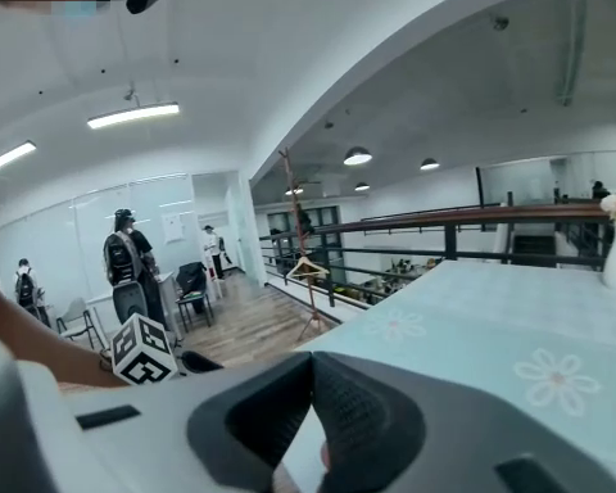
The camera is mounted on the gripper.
distance camera to pixel 188,181 (centimetres): 300
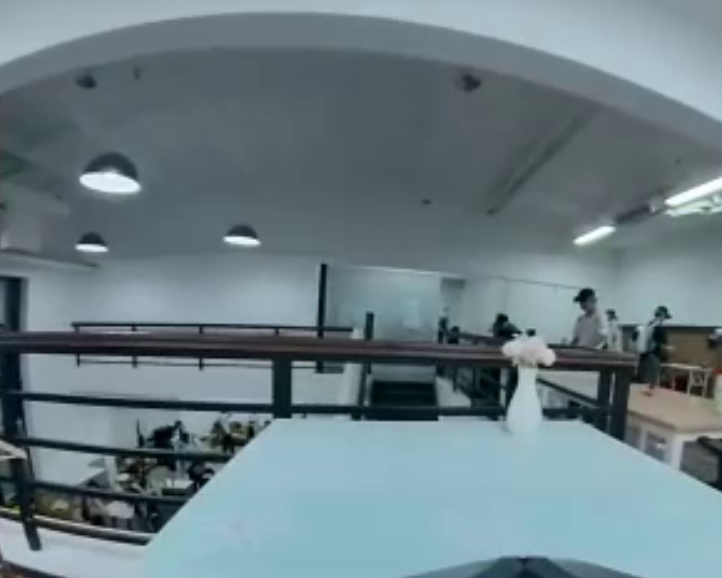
distance camera to the wooden table at 708,419 (centimetres): 100
